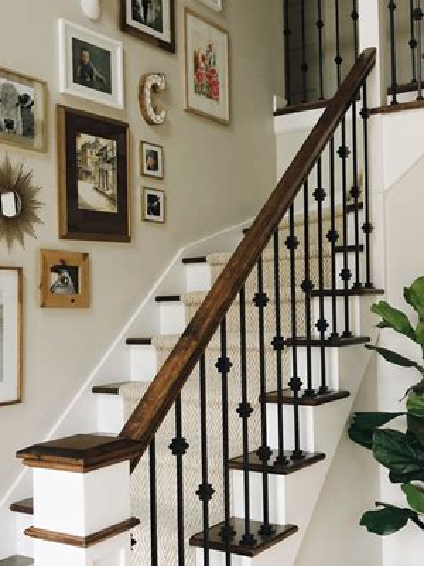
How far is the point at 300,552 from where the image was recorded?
2.46 meters

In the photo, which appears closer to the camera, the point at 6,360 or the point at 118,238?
the point at 6,360

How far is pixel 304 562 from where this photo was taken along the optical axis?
2.49 metres

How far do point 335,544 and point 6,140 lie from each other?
6.50ft

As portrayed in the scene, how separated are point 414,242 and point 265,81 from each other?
180cm

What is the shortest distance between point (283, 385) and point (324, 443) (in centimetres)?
32

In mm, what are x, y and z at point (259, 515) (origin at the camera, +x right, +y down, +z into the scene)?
(159, 779, 2404)

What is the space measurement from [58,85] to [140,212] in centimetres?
71

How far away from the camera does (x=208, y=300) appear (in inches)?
79.1

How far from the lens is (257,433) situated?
268 cm

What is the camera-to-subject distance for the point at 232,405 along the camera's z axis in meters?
2.87

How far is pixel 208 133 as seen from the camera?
12.8 ft

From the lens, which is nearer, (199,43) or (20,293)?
(20,293)

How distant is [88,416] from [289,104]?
2655 millimetres

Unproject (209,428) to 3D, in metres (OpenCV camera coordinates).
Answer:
(-0.01, 0.57, 2.83)

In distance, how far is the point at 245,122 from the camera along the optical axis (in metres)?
4.23

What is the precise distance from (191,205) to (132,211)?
497mm

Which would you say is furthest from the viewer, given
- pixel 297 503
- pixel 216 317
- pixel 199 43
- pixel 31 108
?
pixel 199 43

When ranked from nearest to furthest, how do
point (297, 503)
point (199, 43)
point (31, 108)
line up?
point (297, 503), point (31, 108), point (199, 43)

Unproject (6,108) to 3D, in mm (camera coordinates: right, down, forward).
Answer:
(-790, -670, 2761)

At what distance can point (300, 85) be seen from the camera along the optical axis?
534 centimetres

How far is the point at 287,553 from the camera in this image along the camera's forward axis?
2.33 m

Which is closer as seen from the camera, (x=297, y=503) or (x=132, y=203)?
(x=297, y=503)
